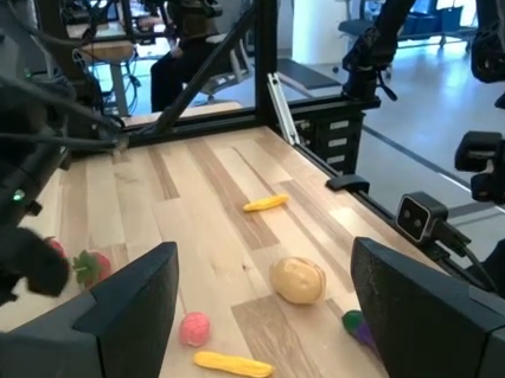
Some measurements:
How far should the jaws open to grab the pink ball at (196, 324)? -> 26 millimeters
Depth to the pink ball at (196, 324), please. -> 338 millimeters
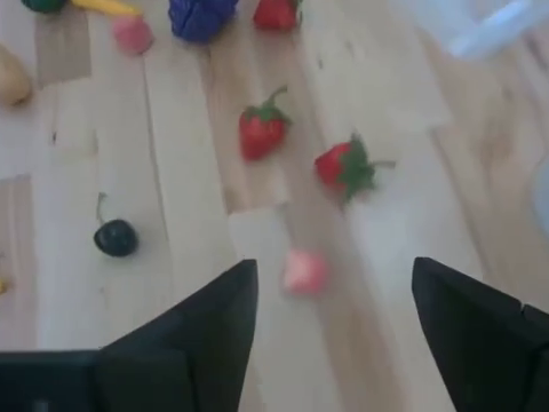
How far should the jaws open to grab the small dark ball at (114, 236)? -> 26 millimeters
Depth to the small dark ball at (114, 236), please. -> 241 millimeters
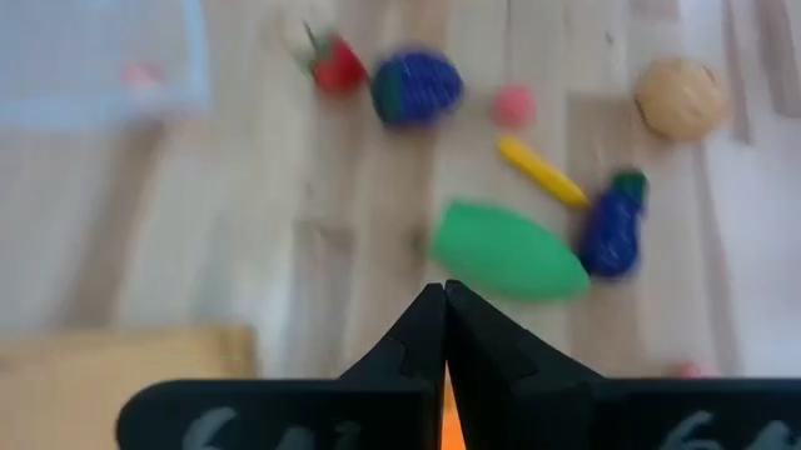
How far should the jaws open to grab the tan potato at (682, 99)? -> 57 millimeters
Depth to the tan potato at (682, 99), please. -> 251 millimeters
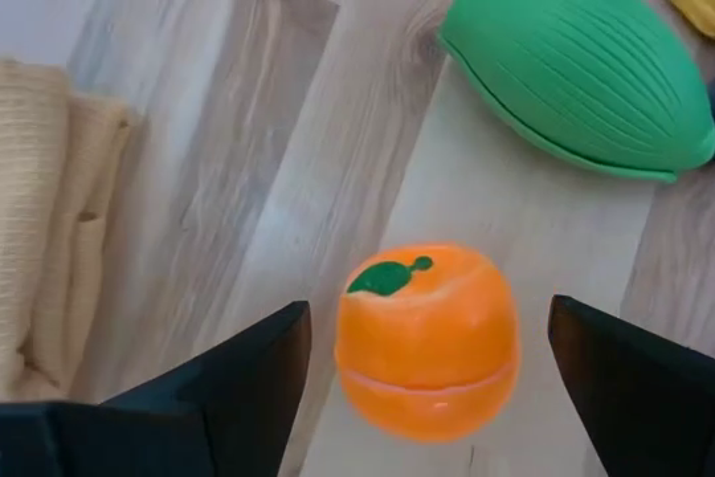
How far should the jaws open to grab the toy orange at (427, 351)? -> 48 millimeters
Depth to the toy orange at (427, 351), please. -> 103 millimeters
